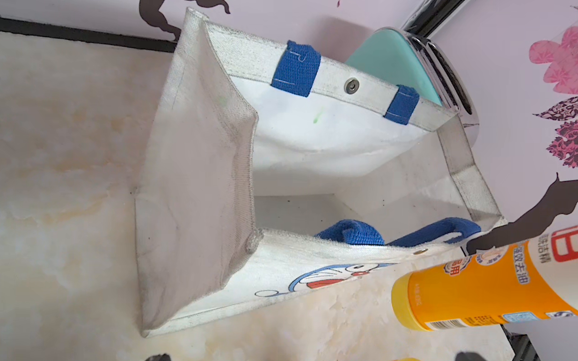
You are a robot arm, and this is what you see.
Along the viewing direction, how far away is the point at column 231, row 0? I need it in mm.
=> Somewhere near 522 millimetres.
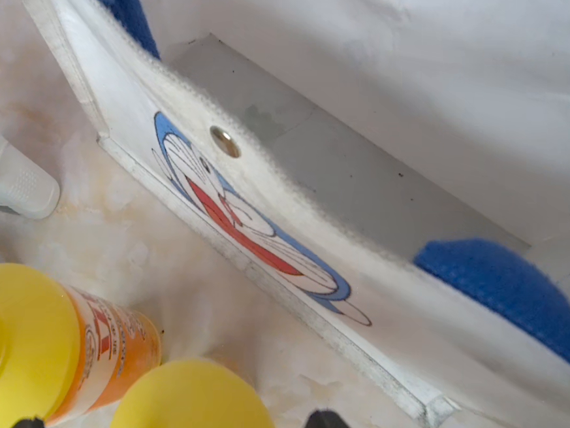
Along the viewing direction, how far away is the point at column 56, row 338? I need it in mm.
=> Somewhere near 131 millimetres.
